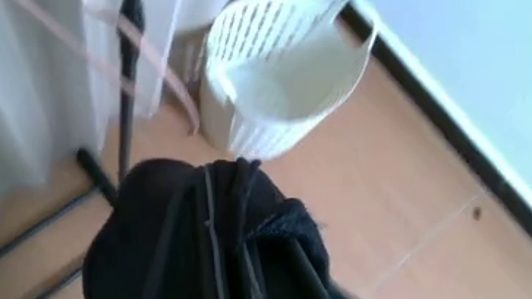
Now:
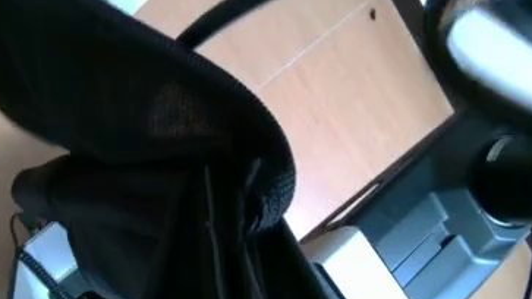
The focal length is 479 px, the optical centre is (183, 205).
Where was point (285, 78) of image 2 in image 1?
[395, 278]
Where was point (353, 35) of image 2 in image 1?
[461, 233]
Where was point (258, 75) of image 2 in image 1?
[368, 276]
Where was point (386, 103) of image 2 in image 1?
out of view
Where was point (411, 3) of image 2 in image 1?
[515, 202]
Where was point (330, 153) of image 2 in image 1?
out of view
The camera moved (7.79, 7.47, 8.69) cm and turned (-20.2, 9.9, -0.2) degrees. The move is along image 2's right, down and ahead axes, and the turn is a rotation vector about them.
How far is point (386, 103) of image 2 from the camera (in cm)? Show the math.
In image 1: out of view, so can't triangulate
Estimated depth ~ 149.2 cm
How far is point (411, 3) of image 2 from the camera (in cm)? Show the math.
In image 1: (515, 202)
Lens distortion: too large to triangulate
Estimated depth ~ 144.5 cm
